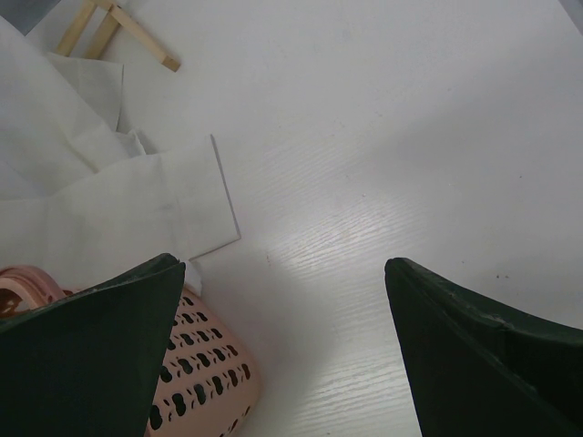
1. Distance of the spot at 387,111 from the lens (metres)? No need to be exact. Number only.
0.31
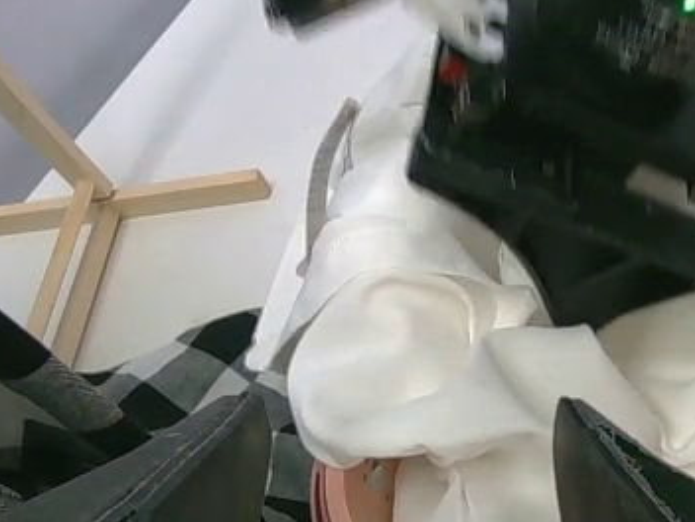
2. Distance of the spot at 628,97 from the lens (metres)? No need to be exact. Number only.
0.22
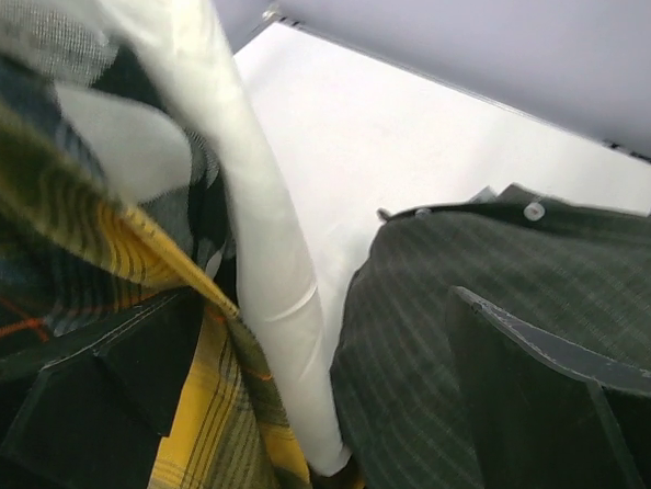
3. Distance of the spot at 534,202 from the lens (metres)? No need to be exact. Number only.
0.28
